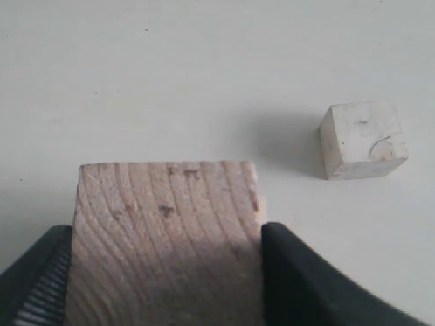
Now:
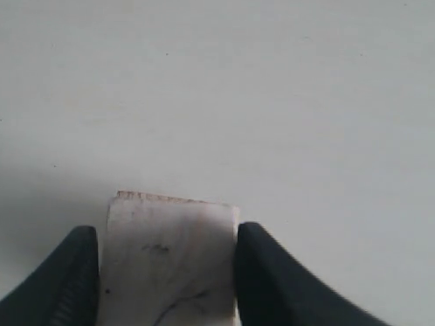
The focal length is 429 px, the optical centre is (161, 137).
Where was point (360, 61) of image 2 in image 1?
[383, 9]
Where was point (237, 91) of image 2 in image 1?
[238, 62]
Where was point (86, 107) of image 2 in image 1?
[54, 104]
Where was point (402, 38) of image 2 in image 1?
out of view
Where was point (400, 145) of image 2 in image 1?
out of view
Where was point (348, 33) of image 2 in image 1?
out of view
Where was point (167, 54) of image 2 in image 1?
[147, 30]
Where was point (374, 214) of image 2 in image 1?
out of view
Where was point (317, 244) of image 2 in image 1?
[369, 239]
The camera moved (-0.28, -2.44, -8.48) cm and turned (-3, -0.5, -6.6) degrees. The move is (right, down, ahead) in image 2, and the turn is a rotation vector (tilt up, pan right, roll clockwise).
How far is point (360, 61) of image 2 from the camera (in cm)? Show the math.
Match in image 1: (383, 9)
Lens distortion: small
With the camera's turn undone = (383, 9) rotated by (3, 0.5, 6.6) degrees = (406, 11)
Shift in y = 11 - 61 = -50 px
Pixels from centre = 11 - 137 = -126 px
Depth = (focal length × move down - pixels from centre × move ahead) / shift = (429 × (-2.44) - (-126) × (-8.48)) / (-50) = (-1046.76 - 1068.48) / (-50) = -2115.24 / (-50) = 42.3 cm
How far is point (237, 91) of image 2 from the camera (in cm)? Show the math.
Match in image 1: (238, 62)
Lens distortion: small
With the camera's turn undone = (238, 62) rotated by (3, 0.5, 6.6) degrees = (252, 48)
Shift in y = 48 - 91 = -43 px
Pixels from centre = 48 - 137 = -89 px
Depth = (focal length × move down - pixels from centre × move ahead) / shift = (429 × (-2.44) - (-89) × (-8.48)) / (-43) = (-1046.76 - 754.72) / (-43) = -1801.48 / (-43) = 41.9 cm
